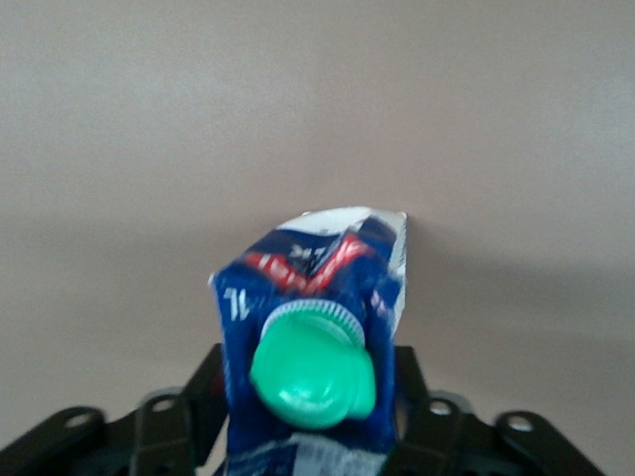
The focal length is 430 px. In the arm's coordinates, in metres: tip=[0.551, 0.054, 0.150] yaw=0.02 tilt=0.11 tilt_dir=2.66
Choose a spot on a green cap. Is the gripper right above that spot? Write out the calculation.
Green cap: at (313, 368)
Spot straight below the gripper: (316, 367)
Gap right in the picture ≈ 0.005 m
Gap up in the picture ≈ 0.016 m
Picture right, in the arm's axes = (cos(yaw), sin(yaw)) = (cos(0.02), sin(0.02)) = (1.000, 0.020)
Picture up, in the arm's axes = (-sin(yaw), cos(yaw)) = (-0.020, 1.000)
Move = gap right * picture right + gap up * picture up = 0.005 * (1.000, 0.020) + 0.016 * (-0.020, 1.000) = (0.005, 0.016) m
Goal = tip + move = (0.551, 0.054) + (0.005, 0.016) = (0.556, 0.070) m
Distance to move = sqrt(0.005^2 + 0.016^2) = 0.017 m
Lined up (within 0.02 m)? 0.017 < 0.02, so yes
